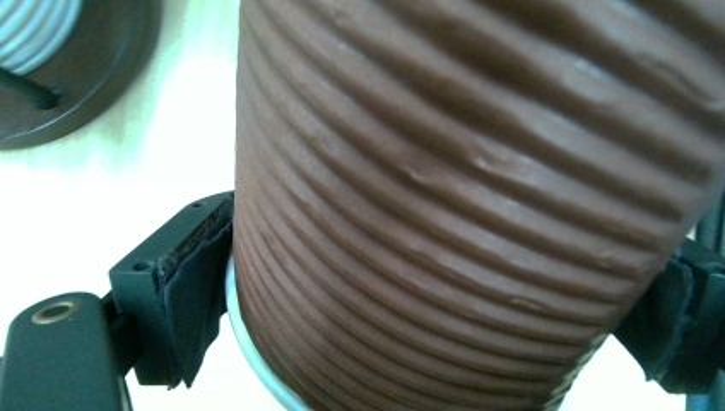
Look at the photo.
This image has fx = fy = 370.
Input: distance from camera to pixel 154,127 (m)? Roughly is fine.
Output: About 0.14 m from the camera.
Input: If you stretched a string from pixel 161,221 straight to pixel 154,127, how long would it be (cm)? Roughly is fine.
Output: Around 4 cm.
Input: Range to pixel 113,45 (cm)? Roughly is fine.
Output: 13 cm from the camera.
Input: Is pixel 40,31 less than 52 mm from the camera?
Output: no
